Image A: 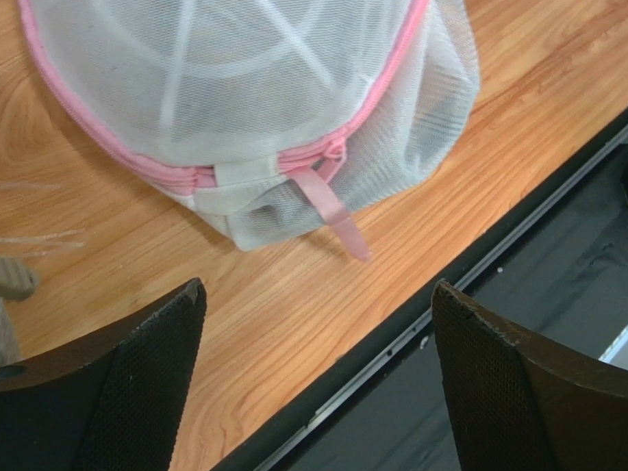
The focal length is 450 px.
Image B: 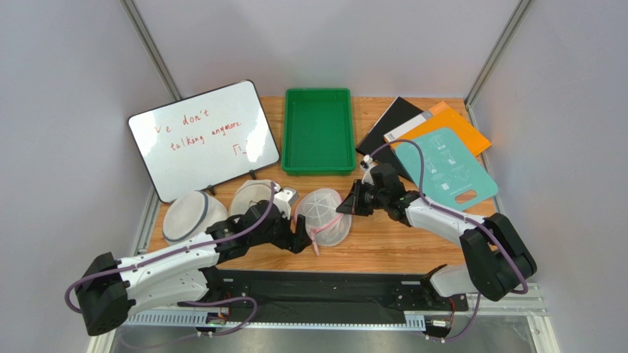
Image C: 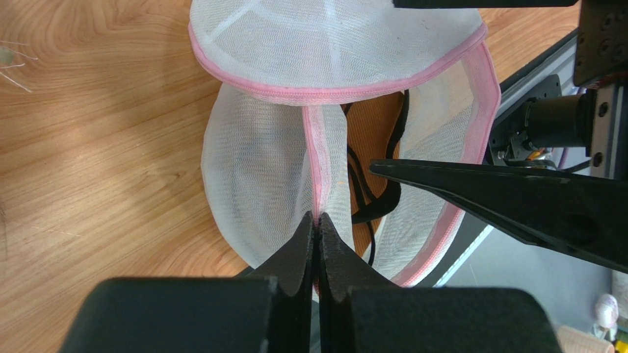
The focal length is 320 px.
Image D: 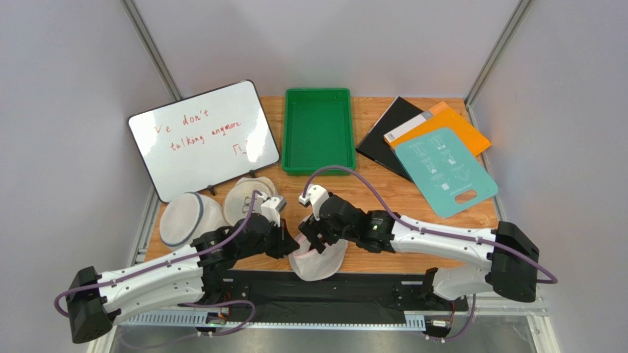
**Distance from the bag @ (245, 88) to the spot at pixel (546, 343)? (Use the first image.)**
About 0.125m apart.

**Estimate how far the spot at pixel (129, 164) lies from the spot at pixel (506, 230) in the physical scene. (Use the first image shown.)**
0.233m or so.

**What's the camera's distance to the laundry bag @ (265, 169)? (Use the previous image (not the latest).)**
Depth: 0.177m.

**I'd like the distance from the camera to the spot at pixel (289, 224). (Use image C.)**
Depth: 0.167m.

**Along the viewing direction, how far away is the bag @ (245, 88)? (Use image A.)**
It's roughly 0.160m from the lens.

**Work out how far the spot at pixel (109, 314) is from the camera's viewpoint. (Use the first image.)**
Estimated at 0.196m.

